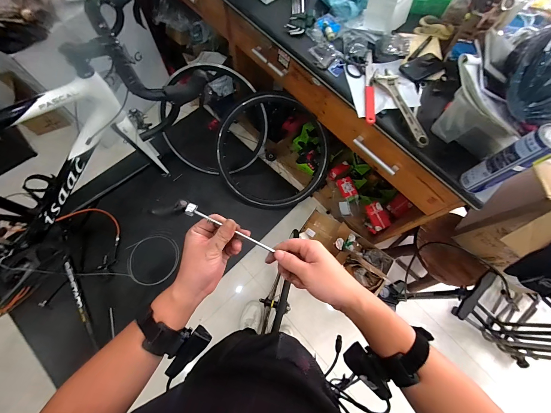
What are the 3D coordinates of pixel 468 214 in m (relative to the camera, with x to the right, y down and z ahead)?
(0.930, 0.041, 1.192)

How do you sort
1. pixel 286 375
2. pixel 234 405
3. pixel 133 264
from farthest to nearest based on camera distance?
pixel 133 264 → pixel 286 375 → pixel 234 405

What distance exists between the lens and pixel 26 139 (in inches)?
66.68

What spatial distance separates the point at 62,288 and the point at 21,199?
736 mm

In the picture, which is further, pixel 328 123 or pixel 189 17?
pixel 189 17

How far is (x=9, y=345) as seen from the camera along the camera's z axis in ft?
4.19

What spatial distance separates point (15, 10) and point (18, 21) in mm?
42

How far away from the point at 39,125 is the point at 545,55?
261.8cm

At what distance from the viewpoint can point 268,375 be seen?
1.147ft

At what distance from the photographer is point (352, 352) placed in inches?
13.74

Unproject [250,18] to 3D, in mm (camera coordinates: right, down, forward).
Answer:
(-105, -785, 1032)

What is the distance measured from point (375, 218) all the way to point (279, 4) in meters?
1.05

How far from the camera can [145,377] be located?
33.5 cm

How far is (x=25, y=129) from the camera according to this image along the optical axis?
1695 millimetres

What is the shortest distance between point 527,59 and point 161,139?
63.73 inches

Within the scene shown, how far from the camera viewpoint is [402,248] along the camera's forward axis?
130.4 cm

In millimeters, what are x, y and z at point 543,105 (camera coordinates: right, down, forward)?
(644, -243, 596)

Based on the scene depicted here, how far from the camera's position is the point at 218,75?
1555 mm

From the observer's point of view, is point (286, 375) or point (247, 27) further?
point (247, 27)

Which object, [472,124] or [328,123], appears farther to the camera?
[328,123]

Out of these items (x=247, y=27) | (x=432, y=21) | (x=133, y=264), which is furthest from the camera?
(x=133, y=264)

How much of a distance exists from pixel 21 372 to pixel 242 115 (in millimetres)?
1910

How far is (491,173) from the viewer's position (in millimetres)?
616
